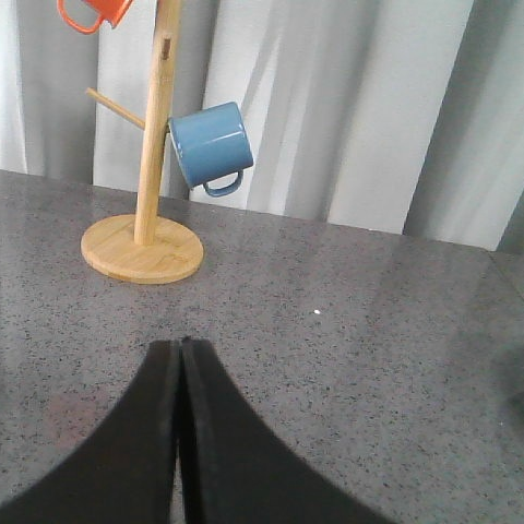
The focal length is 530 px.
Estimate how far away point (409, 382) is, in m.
0.447
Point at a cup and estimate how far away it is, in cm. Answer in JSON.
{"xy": [210, 139], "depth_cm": 49.2}
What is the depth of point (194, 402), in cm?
8.7
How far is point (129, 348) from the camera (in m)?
0.440
